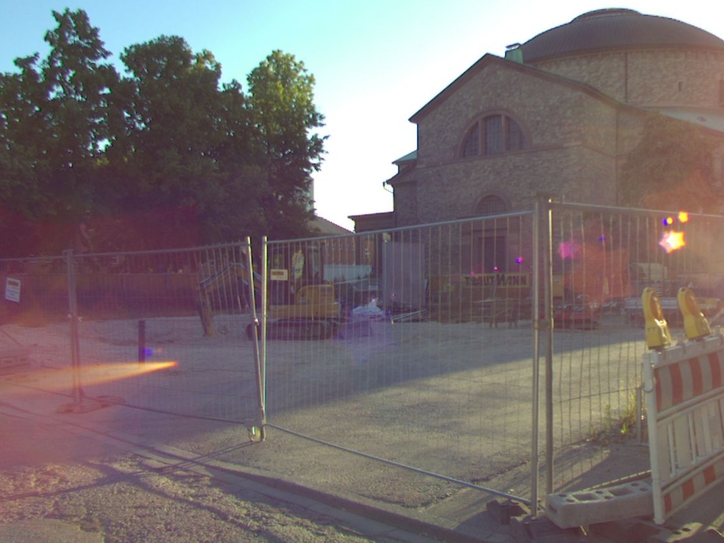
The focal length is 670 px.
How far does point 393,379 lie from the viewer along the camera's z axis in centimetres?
974

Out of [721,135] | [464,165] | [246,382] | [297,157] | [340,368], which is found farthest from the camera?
[297,157]

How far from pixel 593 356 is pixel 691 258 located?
1077 inches

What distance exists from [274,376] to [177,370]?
1987 mm

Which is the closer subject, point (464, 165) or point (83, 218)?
point (83, 218)

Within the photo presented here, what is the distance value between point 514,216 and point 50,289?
33645 millimetres

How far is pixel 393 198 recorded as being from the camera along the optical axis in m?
70.8

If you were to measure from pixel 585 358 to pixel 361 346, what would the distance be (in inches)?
234

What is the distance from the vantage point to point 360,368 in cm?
1114

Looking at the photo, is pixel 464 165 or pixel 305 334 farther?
pixel 464 165

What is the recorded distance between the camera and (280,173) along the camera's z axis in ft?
202

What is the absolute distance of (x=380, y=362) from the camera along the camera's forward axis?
1195cm

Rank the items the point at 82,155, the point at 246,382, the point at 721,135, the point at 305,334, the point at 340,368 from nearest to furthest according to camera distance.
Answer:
the point at 246,382, the point at 340,368, the point at 305,334, the point at 82,155, the point at 721,135

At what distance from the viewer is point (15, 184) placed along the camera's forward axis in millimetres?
28339

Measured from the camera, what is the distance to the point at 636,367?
10861mm

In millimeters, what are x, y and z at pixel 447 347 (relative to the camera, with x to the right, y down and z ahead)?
(1997, 1713, 15484)

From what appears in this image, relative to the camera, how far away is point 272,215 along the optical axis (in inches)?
2441

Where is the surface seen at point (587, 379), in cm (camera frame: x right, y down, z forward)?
(325, 152, 943)

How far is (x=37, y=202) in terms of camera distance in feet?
100

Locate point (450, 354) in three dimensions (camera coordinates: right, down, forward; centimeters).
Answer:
(178, 160, 1330)

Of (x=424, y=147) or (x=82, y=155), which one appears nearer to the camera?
(x=82, y=155)

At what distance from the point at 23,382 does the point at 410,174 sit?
6011 cm

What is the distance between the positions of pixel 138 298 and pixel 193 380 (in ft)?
88.6
